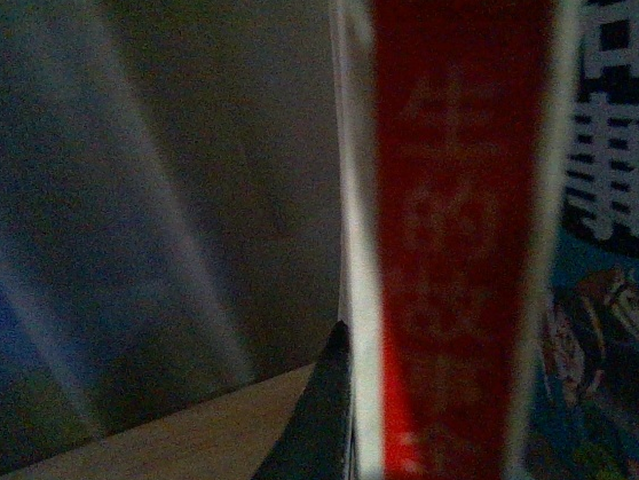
The distance from the camera to the surface at (171, 445) is 30.4 centimeters.
From where the picture was taken, the surface at (50, 320) is about 38.4 centimeters away.
The camera sees the surface at (83, 345) at a depth of 39.8 centimeters.
Of the surface at (198, 195) and the surface at (203, 456), the more remote from the camera is the surface at (198, 195).
From the surface at (83, 345) to the surface at (171, 445) it is 14.9 centimeters.
The surface at (29, 231) sits 35.8 centimeters from the camera.
The scene depth at the surface at (76, 269) is 37.6 centimeters.
The distance of the surface at (198, 195) from the surface at (29, 231) is about 13.3 centimeters.
